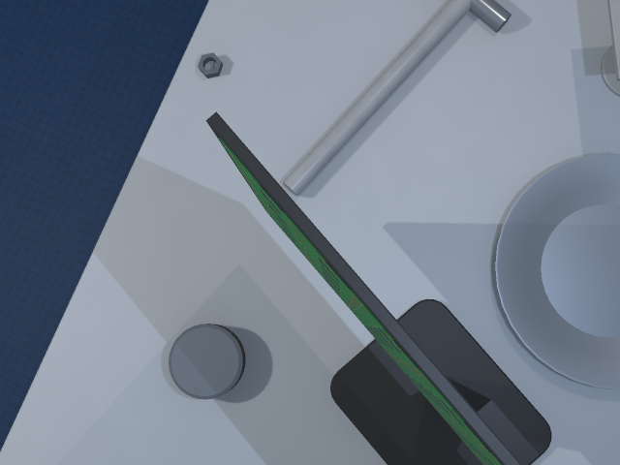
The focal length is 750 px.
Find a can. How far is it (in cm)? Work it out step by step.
Position in the image: (206, 360)
Opposite edges: (169, 361), (245, 361)
Apparent span = 245 - 169 = 76 px
True span ≈ 8.7 cm
Depth = focal length * true span / apparent span = 750 * 8.7 / 76 = 85.9 cm
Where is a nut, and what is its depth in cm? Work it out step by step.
Position in the image: (210, 58)
Opposite edges: (201, 56), (219, 73)
Apparent span = sqrt((219 - 201)^2 + (73 - 56)^2) = 25 px
True span ≈ 3.1 cm
Depth = focal length * true span / apparent span = 750 * 3.1 / 25 = 93.0 cm
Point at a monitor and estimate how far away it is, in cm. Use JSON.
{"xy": [384, 384], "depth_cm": 86.3}
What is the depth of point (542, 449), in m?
0.847
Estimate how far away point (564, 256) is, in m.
0.878
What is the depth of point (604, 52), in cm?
90.9
